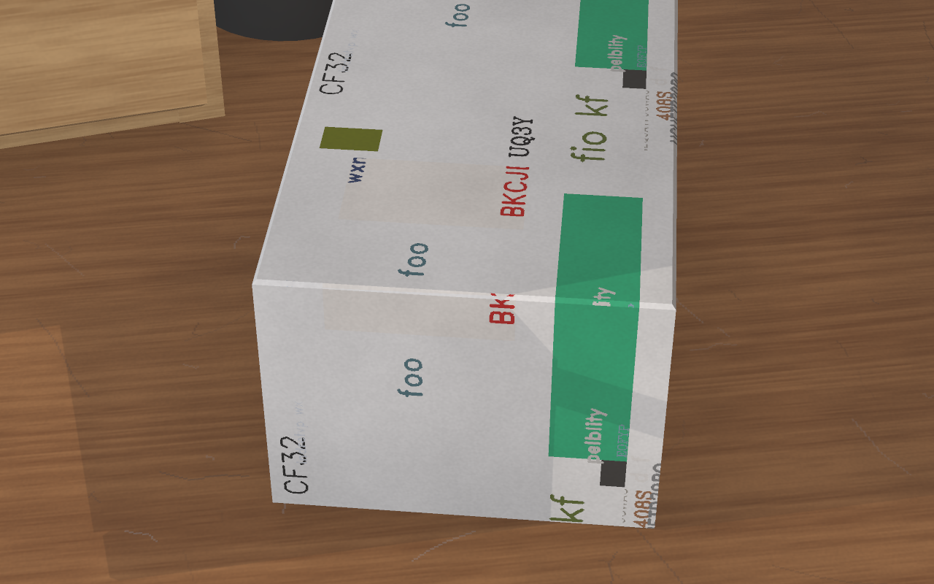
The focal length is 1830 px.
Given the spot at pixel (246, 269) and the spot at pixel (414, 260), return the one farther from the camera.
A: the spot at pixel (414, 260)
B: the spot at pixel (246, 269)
B

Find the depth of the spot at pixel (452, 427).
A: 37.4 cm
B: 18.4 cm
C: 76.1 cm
A

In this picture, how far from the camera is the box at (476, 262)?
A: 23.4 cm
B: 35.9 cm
B

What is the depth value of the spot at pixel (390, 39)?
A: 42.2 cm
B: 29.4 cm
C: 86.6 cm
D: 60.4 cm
A

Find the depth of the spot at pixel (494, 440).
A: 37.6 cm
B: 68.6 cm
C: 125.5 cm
A

